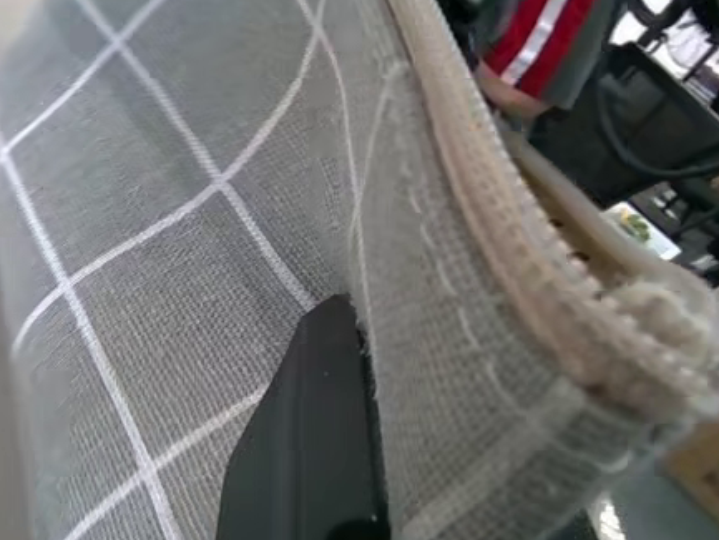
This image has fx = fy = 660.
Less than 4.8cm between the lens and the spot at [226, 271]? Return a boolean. false
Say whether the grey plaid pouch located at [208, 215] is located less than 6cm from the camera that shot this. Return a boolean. false
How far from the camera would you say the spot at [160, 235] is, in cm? about 12.2cm
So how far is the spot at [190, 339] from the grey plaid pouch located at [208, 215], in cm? about 2.5cm
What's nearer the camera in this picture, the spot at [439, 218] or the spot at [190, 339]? the spot at [439, 218]
